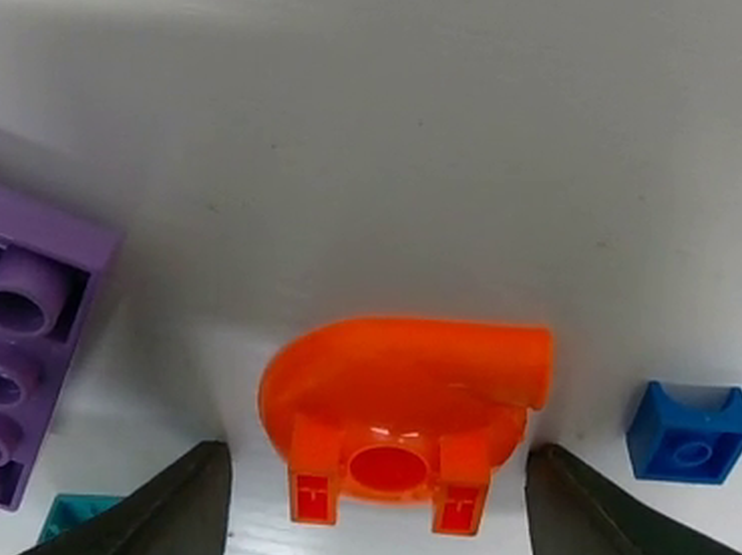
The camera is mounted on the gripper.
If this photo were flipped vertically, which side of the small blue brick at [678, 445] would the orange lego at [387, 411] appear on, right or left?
Left
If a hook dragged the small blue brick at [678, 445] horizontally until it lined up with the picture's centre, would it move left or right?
Left
